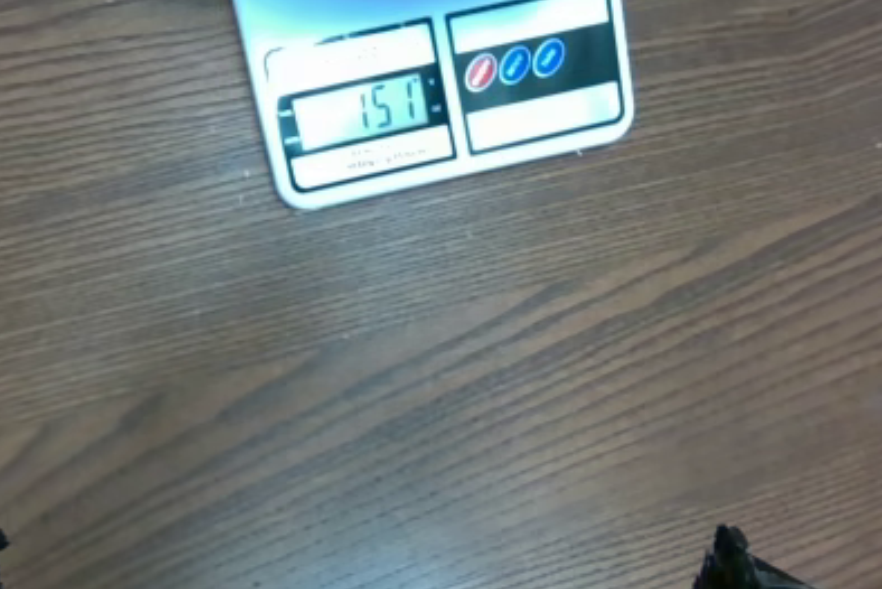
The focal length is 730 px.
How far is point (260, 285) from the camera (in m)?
0.31
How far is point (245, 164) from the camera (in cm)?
30.5
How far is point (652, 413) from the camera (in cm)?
33.2
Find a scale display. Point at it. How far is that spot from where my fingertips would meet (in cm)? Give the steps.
Where the fingertips would meet: at (352, 583), depth ≈ 9.5 cm
Scale display: at (381, 108), depth ≈ 29.2 cm
Forward = object depth - fingertip depth = 29.2 - 9.5 = 19.7 cm
Right of the fingertips ≈ 1.0 cm
Down from the fingertips ≈ -12.1 cm
Straight-line distance = sqrt(forward^2 + right^2 + down^2) = sqrt(19.7^2 + 1.0^2 + (-12.1)^2) = 23.1 cm
